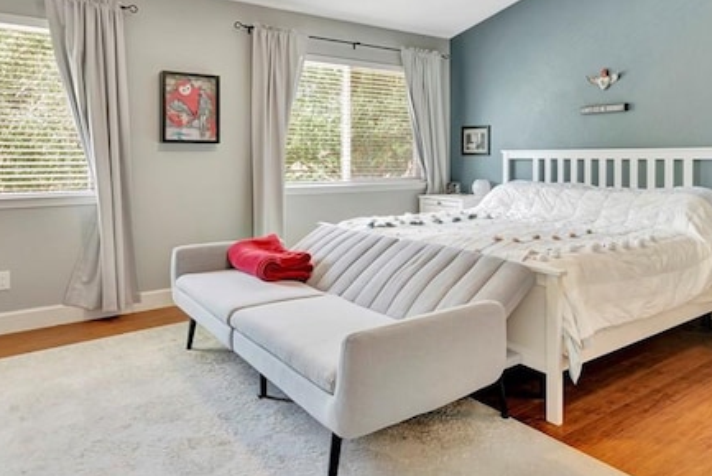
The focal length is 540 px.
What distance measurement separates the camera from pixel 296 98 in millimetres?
4922

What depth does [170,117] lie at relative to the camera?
4.22m

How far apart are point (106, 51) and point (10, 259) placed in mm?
1593

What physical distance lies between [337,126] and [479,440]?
3.60 meters

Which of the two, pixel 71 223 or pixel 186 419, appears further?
pixel 71 223

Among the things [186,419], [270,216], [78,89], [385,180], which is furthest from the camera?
[385,180]

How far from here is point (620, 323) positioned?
264 cm

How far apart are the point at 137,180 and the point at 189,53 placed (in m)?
1.10

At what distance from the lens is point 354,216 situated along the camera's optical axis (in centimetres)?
536

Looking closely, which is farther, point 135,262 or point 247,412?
point 135,262

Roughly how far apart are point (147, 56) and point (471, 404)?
343 cm

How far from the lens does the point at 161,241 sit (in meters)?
4.34

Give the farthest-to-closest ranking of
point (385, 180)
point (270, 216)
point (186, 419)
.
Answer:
point (385, 180)
point (270, 216)
point (186, 419)

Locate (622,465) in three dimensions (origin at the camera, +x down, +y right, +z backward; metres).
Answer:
(0.87, 1.03, -2.10)

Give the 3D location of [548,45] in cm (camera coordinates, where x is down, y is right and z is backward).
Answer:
(-178, 178, -478)

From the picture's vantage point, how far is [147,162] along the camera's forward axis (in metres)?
4.20

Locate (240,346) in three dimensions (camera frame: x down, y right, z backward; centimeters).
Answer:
(50, -53, -256)

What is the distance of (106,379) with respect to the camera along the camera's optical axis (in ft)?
9.79

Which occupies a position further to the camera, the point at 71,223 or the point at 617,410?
the point at 71,223

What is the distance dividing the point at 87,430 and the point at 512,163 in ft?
13.9

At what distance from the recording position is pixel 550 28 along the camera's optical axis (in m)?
4.75

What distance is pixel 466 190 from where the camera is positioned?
5.88 metres

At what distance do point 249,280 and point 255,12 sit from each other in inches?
103
